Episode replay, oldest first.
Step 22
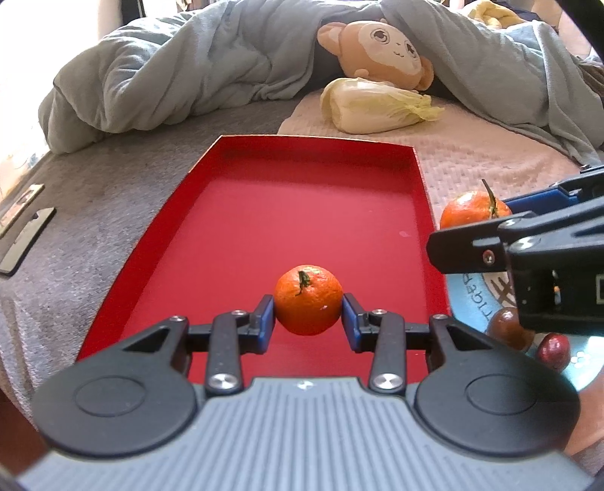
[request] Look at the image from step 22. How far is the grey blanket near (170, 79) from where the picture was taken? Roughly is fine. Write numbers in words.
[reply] Three hundred ninety-two millimetres
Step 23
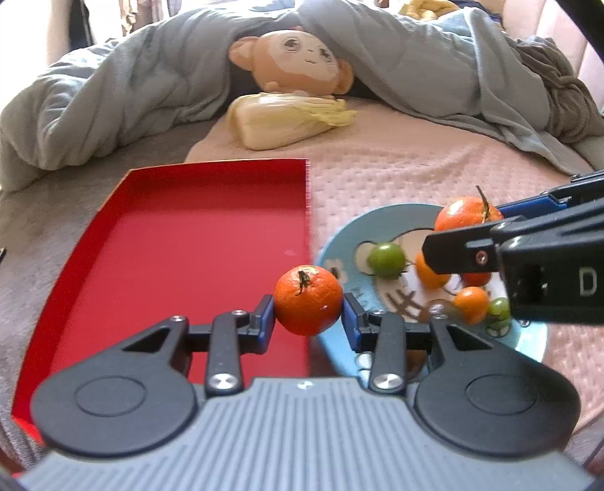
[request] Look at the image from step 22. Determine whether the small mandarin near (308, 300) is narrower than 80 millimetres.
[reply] Yep
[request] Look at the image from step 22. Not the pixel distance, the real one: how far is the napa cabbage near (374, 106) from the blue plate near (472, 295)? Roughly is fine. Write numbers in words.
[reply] Two hundred eighty-four millimetres
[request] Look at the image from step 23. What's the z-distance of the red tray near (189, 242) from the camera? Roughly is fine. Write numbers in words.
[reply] Two hundred sixty-six millimetres
